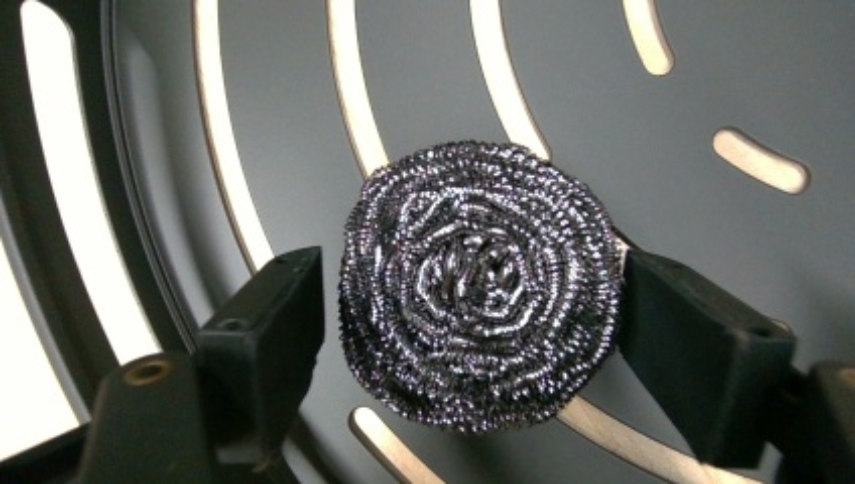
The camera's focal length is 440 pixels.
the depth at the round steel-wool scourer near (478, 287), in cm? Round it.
7 cm

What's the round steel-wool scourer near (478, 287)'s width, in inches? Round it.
2 in

